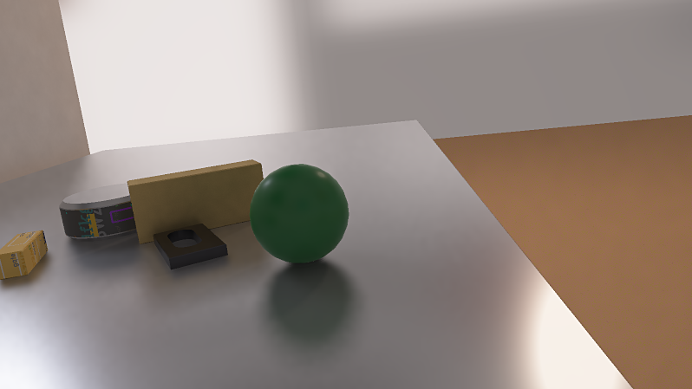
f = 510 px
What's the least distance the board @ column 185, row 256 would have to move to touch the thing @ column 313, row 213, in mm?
roughly 36 mm
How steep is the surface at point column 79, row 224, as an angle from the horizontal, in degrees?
roughly 90°
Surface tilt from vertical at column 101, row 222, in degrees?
roughly 0°
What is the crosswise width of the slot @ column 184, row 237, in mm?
roughly 21 mm
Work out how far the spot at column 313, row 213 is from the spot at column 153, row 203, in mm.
roughly 177 mm
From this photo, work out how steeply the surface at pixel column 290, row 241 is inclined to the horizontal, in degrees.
roughly 76°
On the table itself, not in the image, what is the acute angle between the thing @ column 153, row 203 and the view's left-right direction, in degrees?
roughly 25°
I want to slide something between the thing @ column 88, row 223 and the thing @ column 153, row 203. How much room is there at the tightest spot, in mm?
roughly 9 mm
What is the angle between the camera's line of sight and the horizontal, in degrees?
roughly 14°
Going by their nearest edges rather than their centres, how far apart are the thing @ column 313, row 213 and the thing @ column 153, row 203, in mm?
roughly 91 mm
